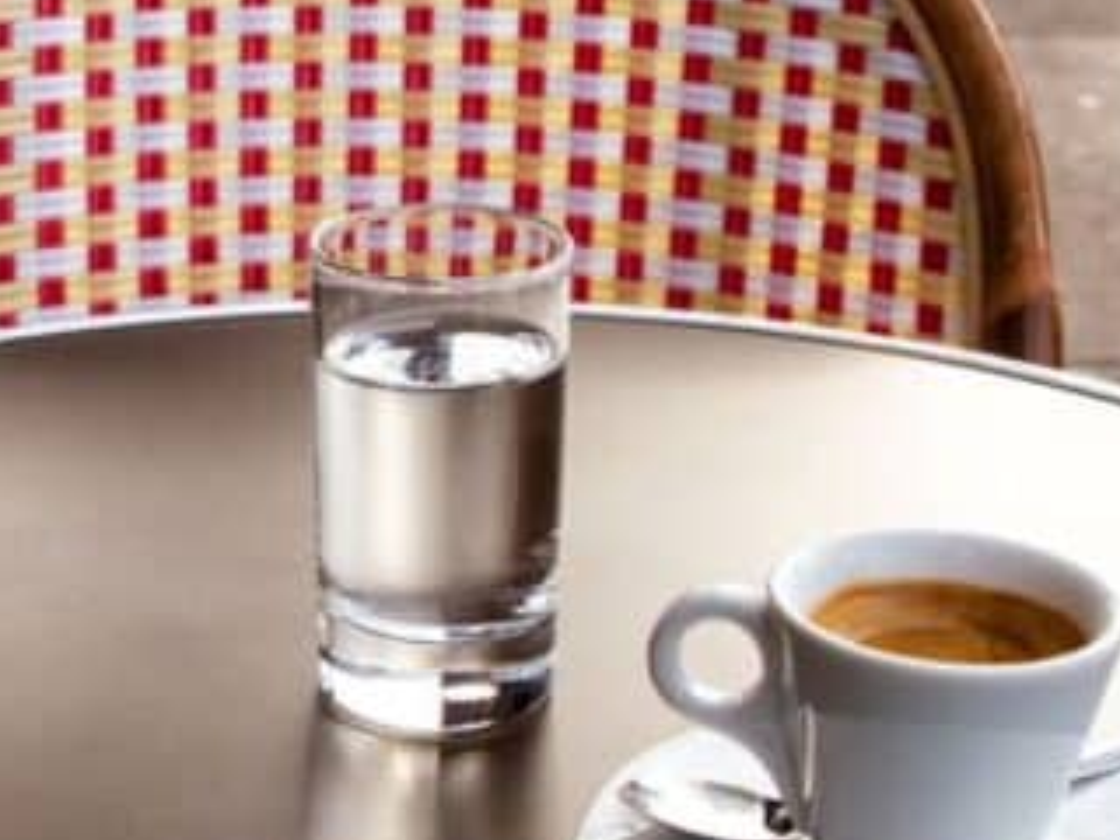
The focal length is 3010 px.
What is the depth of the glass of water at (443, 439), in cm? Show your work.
Endpoints: (440, 202), (440, 741)
True size ~ 14.2 cm
Apparent size = 741 - 202 = 539 px
Depth = focal length * true size / apparent size = 3010 * 14.2 / 539 = 79.3 cm
